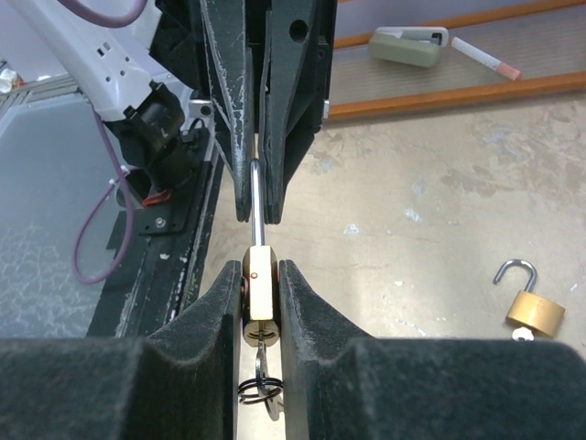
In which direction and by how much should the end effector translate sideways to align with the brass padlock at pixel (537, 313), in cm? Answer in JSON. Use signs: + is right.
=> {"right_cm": 23.7}
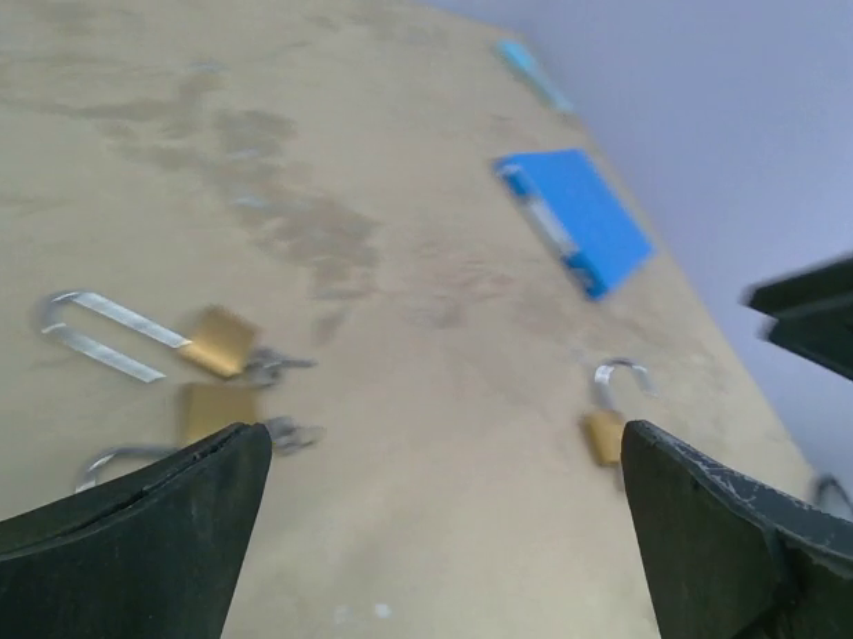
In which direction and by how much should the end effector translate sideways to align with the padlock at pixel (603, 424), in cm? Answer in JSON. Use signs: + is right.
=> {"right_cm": 10.8}
